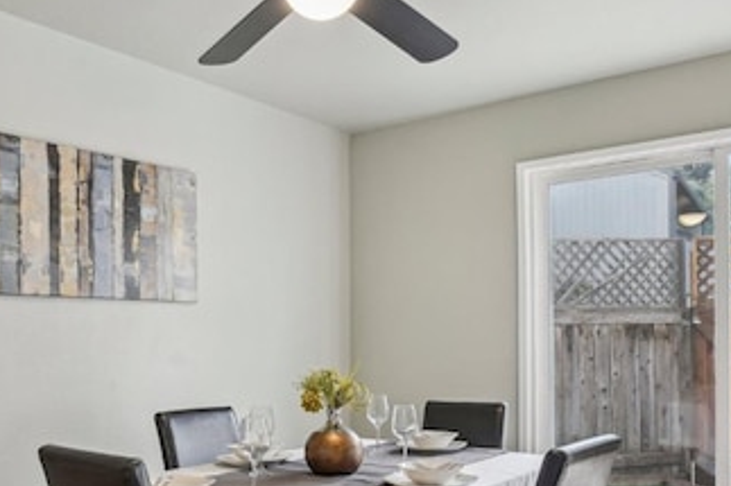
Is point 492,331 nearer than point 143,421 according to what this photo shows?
No

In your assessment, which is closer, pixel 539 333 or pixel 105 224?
pixel 105 224

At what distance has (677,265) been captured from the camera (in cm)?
399

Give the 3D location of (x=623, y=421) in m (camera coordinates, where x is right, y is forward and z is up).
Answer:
(1.33, 4.07, -0.93)

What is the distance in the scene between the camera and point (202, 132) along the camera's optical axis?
404 centimetres

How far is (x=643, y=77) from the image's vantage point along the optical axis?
4.05 metres

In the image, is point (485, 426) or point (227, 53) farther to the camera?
point (485, 426)

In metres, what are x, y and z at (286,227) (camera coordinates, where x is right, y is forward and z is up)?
(-0.47, 4.54, 0.08)

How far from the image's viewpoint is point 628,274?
4.15 m

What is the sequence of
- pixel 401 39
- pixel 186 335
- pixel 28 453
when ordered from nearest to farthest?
1. pixel 401 39
2. pixel 28 453
3. pixel 186 335

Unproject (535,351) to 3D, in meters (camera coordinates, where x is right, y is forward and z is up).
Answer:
(0.91, 4.25, -0.60)

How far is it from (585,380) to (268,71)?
230 cm

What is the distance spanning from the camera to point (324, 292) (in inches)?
188

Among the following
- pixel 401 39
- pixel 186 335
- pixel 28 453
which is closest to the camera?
pixel 401 39

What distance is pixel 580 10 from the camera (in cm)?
330

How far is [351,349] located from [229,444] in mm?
1997

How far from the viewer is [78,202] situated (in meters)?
3.32

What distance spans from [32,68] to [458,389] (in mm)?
2749

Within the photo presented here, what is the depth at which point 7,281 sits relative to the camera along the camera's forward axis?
9.88ft

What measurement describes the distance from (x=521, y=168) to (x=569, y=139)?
281 mm

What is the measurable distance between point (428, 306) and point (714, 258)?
4.99 feet

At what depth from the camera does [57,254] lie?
3.22 m

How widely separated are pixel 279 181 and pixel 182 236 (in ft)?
2.86
